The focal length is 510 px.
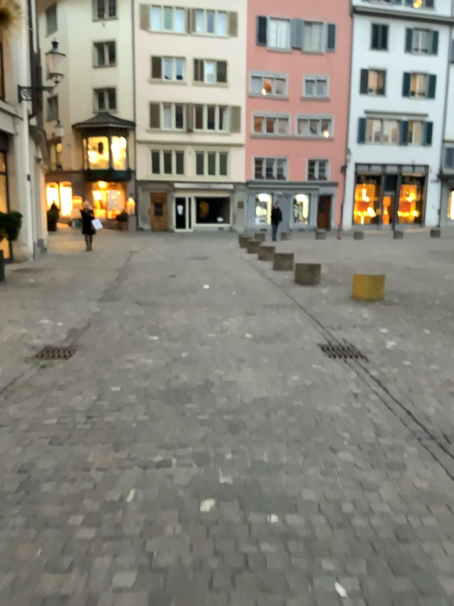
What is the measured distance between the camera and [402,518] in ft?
7.66

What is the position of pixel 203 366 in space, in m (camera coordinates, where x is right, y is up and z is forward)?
(-0.20, -0.63, 4.56)

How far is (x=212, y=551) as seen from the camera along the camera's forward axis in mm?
2049

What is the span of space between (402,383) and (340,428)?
122cm

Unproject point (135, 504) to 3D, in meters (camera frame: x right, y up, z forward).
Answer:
(-0.42, -0.97, 2.37)

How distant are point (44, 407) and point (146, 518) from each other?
1.64 meters

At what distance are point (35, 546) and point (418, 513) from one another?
171 centimetres

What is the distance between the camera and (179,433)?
3168 mm

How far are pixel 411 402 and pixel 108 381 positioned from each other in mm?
2382

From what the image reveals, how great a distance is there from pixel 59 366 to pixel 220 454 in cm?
223

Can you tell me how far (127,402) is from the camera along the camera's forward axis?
367 cm

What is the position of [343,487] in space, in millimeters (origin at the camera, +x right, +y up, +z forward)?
(594, -972, 2586)

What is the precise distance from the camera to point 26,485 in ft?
8.36

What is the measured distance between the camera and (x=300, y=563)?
200 centimetres

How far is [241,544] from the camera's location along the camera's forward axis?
2.10 meters

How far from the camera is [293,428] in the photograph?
3.29 m

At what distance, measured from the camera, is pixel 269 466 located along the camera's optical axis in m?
2.77
